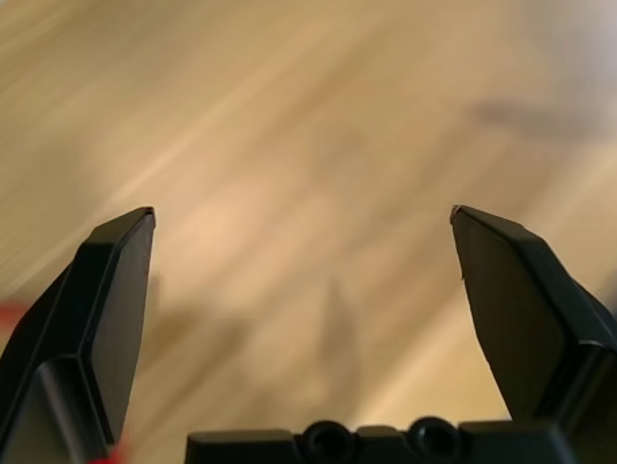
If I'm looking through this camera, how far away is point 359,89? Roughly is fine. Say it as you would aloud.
Twenty-seven centimetres.
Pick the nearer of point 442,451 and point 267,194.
Point 442,451.
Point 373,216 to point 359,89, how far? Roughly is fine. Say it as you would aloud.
Seven centimetres.
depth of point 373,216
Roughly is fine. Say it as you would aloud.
Twenty-seven centimetres.
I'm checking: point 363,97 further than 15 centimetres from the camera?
Yes.
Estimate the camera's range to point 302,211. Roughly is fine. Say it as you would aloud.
Twenty-six centimetres.
